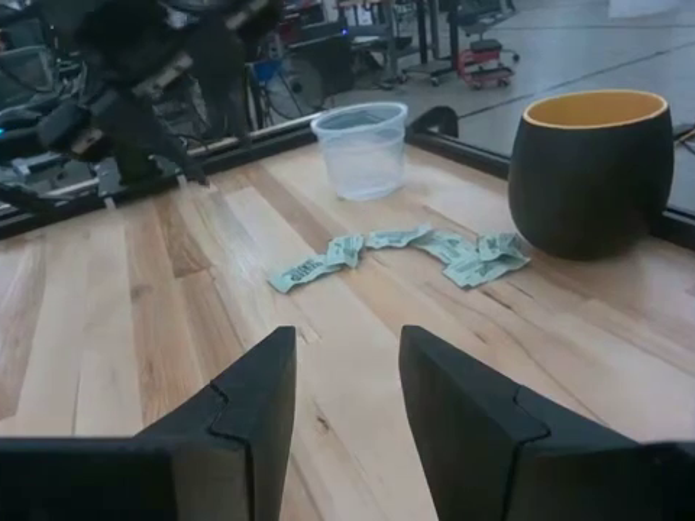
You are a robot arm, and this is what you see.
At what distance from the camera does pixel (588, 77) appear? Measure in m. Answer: 3.533
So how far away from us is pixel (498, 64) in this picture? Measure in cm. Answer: 415.2
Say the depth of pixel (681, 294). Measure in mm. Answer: 325
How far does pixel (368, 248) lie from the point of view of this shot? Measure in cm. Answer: 43.6
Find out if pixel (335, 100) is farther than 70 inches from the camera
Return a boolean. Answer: True
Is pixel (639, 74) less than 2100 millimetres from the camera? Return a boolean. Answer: False
